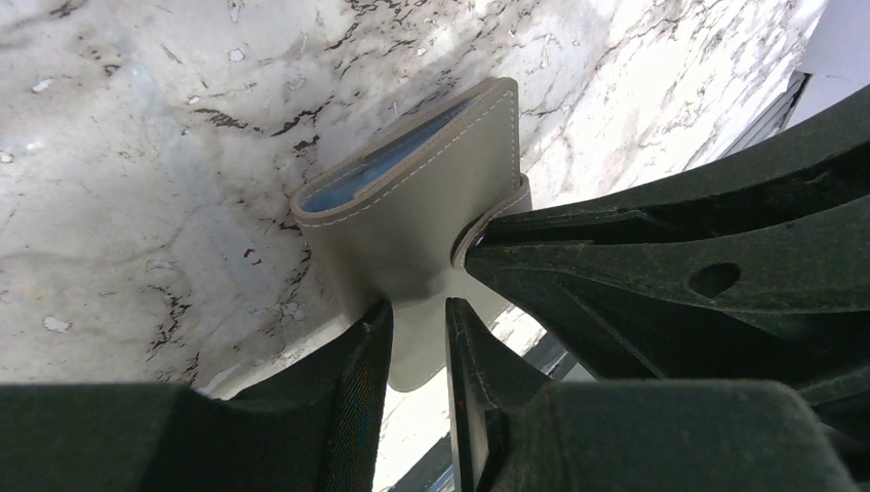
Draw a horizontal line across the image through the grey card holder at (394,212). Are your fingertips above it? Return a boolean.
False

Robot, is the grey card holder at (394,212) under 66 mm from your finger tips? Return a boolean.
True

